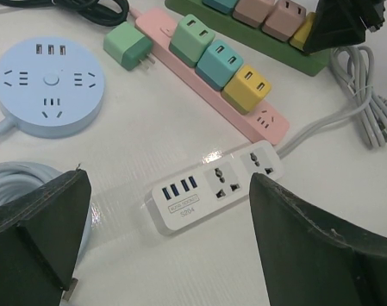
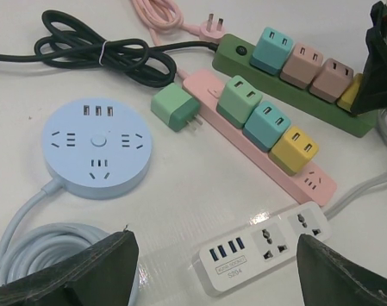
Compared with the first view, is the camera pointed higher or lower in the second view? higher
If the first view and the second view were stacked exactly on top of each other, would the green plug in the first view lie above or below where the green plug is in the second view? above
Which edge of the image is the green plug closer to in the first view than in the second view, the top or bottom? top
